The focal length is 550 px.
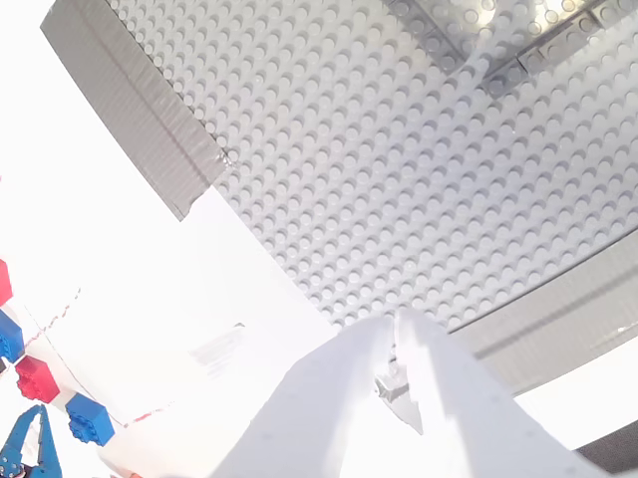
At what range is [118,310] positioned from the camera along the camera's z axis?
0.30 meters

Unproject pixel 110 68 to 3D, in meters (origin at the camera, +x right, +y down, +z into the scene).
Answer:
(-0.116, -0.073, 0.231)

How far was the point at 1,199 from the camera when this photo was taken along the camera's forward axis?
304 mm

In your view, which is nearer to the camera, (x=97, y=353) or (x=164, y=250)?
(x=164, y=250)

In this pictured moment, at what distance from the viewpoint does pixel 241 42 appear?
0.21m

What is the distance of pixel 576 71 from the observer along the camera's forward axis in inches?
6.70

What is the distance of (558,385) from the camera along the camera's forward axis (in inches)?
8.75

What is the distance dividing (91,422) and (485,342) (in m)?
0.30

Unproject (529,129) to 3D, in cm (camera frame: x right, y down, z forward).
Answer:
(6.5, -3.2, 18.5)

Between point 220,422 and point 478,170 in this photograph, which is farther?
point 220,422

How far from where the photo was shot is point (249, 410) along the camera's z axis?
295 millimetres

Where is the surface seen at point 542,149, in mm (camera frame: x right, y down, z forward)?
(70, -25, 186)

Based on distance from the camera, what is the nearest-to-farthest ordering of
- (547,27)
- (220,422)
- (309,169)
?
1. (547,27)
2. (309,169)
3. (220,422)

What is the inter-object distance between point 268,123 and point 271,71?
0.073ft

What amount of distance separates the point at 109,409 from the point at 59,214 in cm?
16.5

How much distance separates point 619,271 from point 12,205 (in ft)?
1.17

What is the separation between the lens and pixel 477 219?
0.674ft

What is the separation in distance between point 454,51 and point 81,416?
360mm

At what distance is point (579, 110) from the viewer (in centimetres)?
17.5

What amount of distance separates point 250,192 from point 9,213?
0.21 metres

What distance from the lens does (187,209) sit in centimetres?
24.9

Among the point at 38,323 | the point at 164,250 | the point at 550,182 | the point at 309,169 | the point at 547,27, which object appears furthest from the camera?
the point at 38,323

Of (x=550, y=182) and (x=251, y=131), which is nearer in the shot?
(x=550, y=182)
